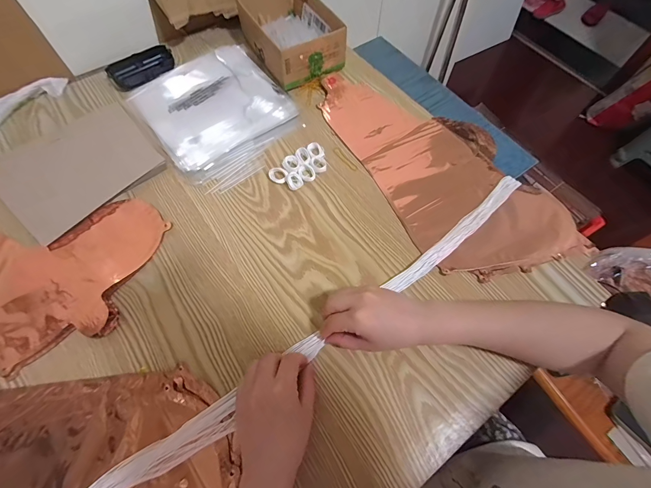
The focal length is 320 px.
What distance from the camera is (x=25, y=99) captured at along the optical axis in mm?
534

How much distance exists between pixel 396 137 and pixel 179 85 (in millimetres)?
378

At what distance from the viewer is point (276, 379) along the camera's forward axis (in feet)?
0.982

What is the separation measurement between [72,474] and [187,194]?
339mm

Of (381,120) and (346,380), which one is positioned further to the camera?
(381,120)

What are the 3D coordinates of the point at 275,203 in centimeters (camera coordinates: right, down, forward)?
(-7.3, -5.8, 45.5)

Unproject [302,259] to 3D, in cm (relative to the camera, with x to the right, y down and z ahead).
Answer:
(-3.0, 2.0, 41.7)

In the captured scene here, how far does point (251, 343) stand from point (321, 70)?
465 millimetres

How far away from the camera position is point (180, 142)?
492 mm

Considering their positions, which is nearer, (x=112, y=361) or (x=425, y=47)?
(x=112, y=361)

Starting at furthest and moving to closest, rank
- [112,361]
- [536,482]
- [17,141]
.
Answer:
[17,141]
[112,361]
[536,482]

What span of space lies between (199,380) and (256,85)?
46.3cm

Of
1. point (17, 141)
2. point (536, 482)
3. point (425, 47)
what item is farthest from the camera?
point (425, 47)

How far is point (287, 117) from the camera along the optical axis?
52.2 cm

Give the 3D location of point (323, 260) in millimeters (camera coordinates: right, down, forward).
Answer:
(-3, 22, 416)

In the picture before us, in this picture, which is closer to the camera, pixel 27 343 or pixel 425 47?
pixel 27 343

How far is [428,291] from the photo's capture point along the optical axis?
0.400 meters

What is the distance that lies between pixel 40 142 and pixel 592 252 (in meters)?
0.835

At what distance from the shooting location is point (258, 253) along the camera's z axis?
1.382 feet

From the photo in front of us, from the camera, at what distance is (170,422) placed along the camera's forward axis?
13.07 inches

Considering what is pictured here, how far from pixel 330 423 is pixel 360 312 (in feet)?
0.422

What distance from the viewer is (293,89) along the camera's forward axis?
21.61 inches

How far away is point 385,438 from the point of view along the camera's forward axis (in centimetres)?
33.0
